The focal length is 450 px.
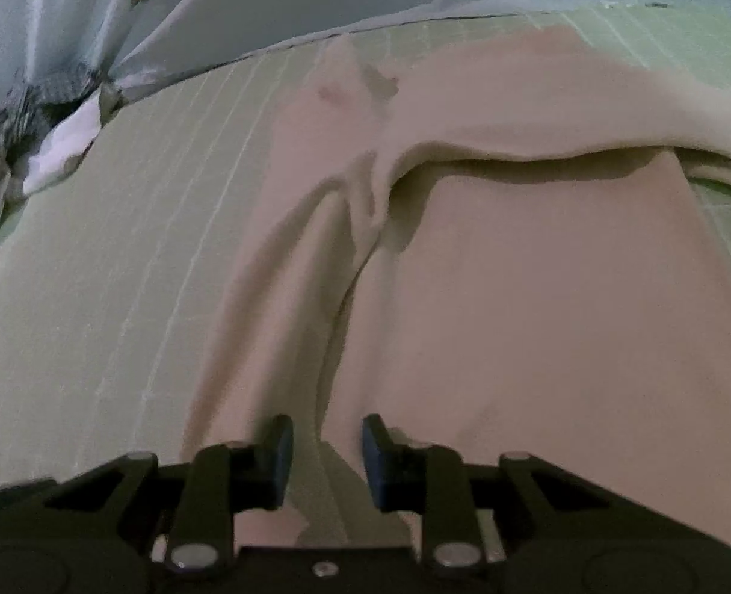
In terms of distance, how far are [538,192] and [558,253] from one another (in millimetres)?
41

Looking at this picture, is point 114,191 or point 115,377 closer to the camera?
point 115,377

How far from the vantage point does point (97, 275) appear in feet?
0.938

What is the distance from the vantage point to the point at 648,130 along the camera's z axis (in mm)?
198

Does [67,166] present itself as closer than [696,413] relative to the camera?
No

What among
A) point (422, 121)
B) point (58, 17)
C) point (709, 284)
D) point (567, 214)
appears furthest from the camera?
point (58, 17)

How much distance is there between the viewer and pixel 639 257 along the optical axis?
17.8cm

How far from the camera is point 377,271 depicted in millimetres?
210

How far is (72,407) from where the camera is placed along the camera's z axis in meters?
0.214

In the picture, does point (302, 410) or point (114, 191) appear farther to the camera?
point (114, 191)

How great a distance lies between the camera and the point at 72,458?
192 millimetres

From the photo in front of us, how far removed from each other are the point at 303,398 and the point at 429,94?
23.8cm

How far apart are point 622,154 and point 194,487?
0.252 m

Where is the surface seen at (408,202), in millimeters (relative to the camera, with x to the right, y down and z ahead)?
(23, -49, 230)

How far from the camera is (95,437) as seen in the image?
0.196 metres

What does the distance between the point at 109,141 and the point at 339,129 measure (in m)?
0.354

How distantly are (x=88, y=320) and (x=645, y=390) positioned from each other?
0.312 metres

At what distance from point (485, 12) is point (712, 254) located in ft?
1.206

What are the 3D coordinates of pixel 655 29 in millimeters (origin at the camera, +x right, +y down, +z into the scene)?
(299, -271, 322)

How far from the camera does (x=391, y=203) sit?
0.232m

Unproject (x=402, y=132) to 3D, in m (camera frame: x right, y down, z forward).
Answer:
(0.024, -0.104, 0.269)

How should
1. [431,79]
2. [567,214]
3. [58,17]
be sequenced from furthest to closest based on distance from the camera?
[58,17], [431,79], [567,214]

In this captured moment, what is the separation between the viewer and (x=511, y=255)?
197 millimetres
